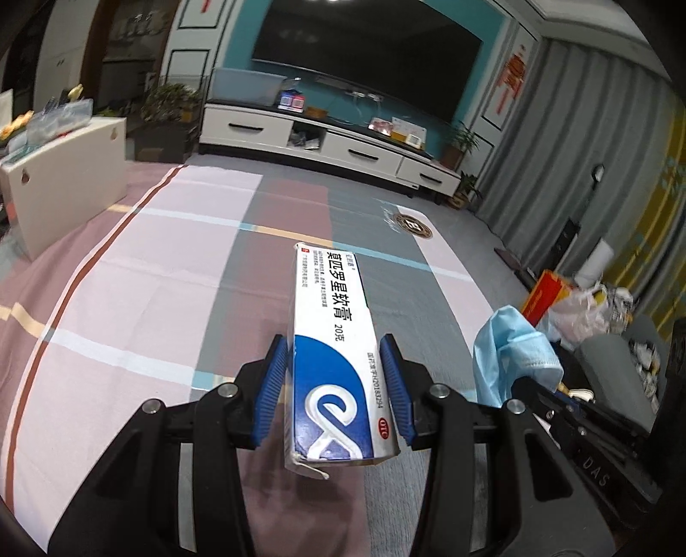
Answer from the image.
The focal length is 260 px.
Q: Okay, point (504,259) versus point (227,144): which one's closer to the camera?
A: Point (227,144)
Q: Okay, point (386,379) versus point (369,208): which one's closer to the camera?
A: Point (386,379)
Q: What's the distance from my viewpoint to point (240,150)?
A: Around 158 centimetres
Q: distance from camera to point (259,95)?
A: Around 140 centimetres
Q: Is point (211,95) more than 200 centimetres from where the picture was taken?
A: Nope
Q: For the log: distance between point (259,95) and point (227,144)?
A: Around 40 centimetres
Q: What's the spatial distance between point (504,259) and point (211,95)?
A: Around 247 centimetres
